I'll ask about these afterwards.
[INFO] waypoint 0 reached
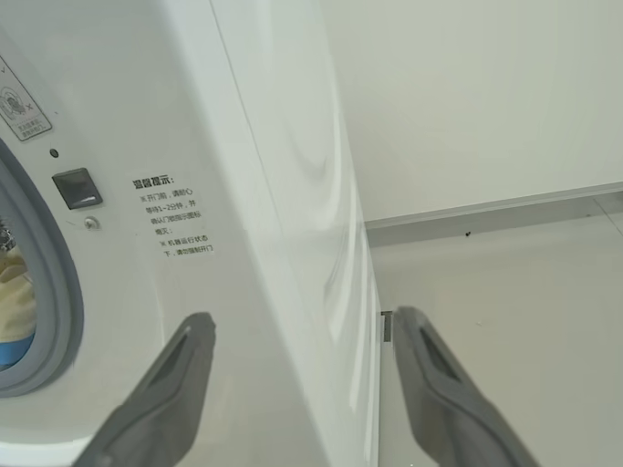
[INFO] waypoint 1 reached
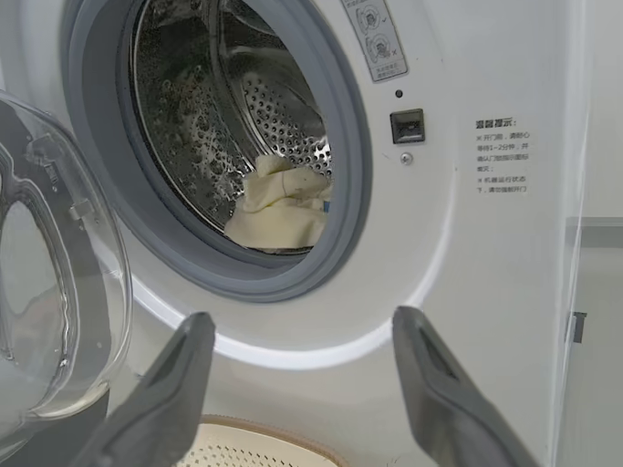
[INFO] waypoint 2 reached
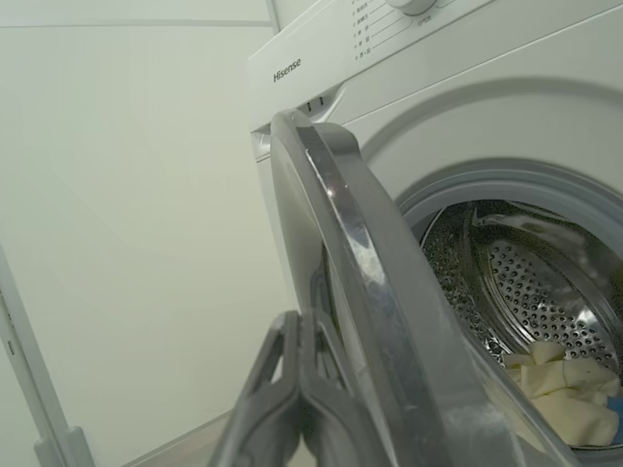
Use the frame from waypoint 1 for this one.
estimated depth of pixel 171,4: 19.3 inches
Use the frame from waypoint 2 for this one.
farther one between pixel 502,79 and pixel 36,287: pixel 36,287
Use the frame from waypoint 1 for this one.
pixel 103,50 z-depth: 17.3 inches
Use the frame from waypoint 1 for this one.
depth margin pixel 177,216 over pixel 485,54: 11.3 inches
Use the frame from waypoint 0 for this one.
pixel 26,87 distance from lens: 9.0 inches
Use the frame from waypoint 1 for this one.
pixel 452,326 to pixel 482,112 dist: 6.6 inches
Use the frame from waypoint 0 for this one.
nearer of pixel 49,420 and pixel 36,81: pixel 36,81
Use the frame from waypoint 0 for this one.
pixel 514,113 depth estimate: 31.3 inches
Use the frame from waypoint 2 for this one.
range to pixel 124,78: 46.7 inches
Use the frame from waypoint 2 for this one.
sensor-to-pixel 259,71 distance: 23.6 inches
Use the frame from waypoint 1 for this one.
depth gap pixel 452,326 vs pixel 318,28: 1.9 inches
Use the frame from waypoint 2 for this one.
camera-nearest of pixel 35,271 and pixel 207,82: pixel 35,271
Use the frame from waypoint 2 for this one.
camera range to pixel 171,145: 49.1 inches
